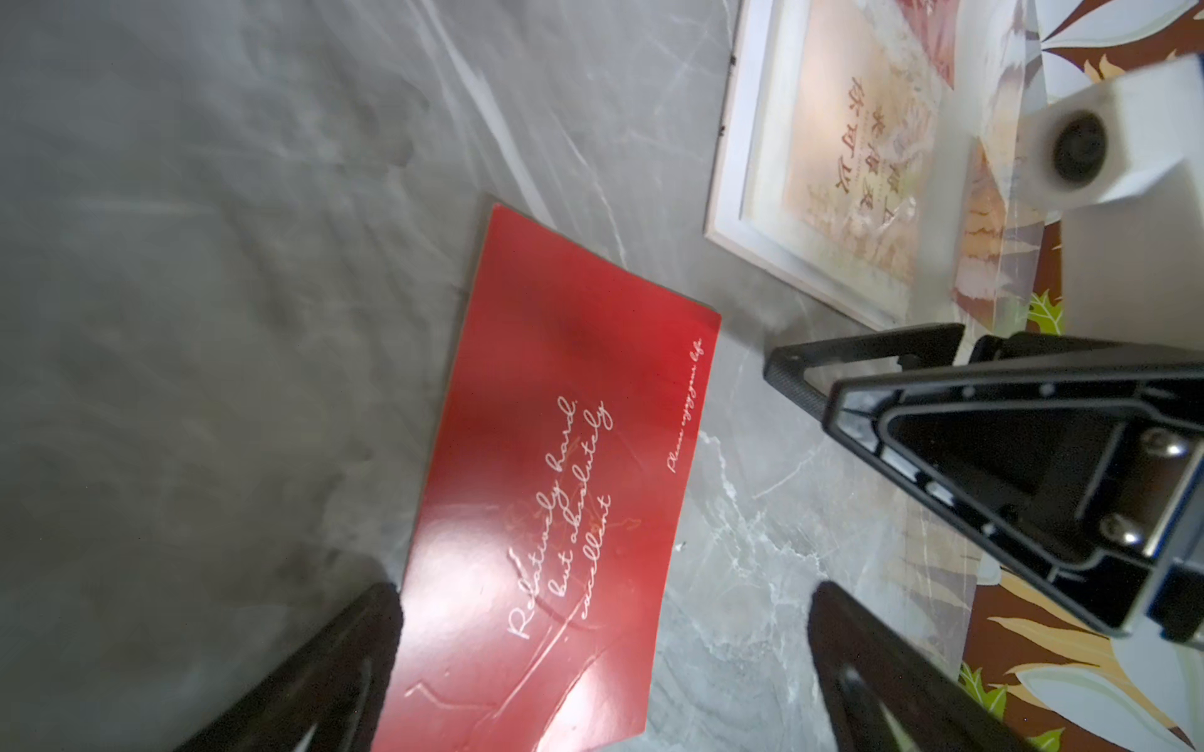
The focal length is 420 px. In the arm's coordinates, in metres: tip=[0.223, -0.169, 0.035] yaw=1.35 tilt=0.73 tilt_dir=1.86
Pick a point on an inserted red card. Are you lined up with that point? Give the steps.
Inserted red card: pixel (533, 588)
Going straight down, the gripper lands at: (530, 549)
Gap right in the image ≈ 0.001 m
Gap up in the image ≈ -0.012 m
Image right, in the arm's axes = (cos(yaw), sin(yaw)) = (cos(1.35), sin(1.35)) = (0.219, 0.976)
Image up, in the arm's axes = (-sin(yaw), cos(yaw)) = (-0.976, 0.219)
Move = gap right * image right + gap up * image up = 0.001 * (0.219, 0.976) + (-0.012) * (-0.976, 0.219) = (0.012, -0.002) m
Target = tip + move = (0.223, -0.169) + (0.012, -0.002) = (0.235, -0.171) m
Distance to move = sqrt(0.012^2 + (-0.002)^2) = 0.012 m
Lined up (within 0.02 m)? 0.012 < 0.02, so yes
